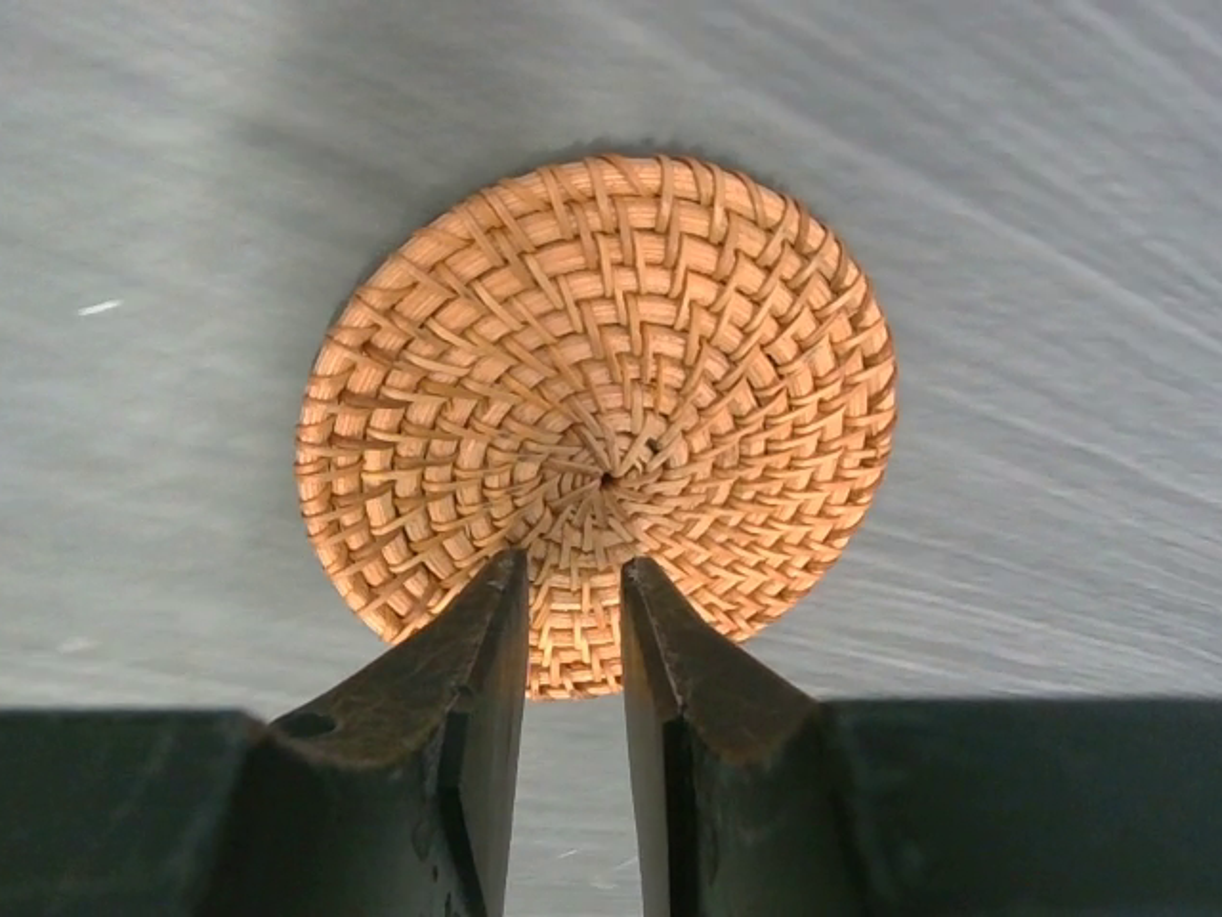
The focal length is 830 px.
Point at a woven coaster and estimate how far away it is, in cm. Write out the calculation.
Location: (600, 396)
Opposite edges: (309, 535), (876, 308)
Span in pixels = sqrt((876 - 309)**2 + (535 - 308)**2) = 611 px
True span ~ 10.3 cm
Depth = focal length * true span / span in pixels = 830 * 10.3 / 611 = 14.0 cm
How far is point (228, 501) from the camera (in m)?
0.136
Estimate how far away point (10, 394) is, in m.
0.119
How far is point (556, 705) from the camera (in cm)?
18.0
